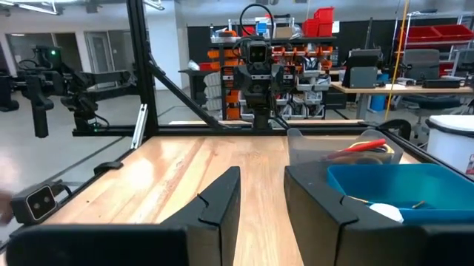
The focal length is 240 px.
Input: How far to the side of the end effector does the blue plastic tray seen at 397,185 lie?
Options: left: 10.2in | right: 10.2in
Output: right: 10.2in
Input: Given the gripper's current pointing direction, how far ahead of the fingertips is the blue plastic tray seen at 397,185?
Options: 104.6in | 10.0in | 21.8in | 47.8in
Output: 10.0in
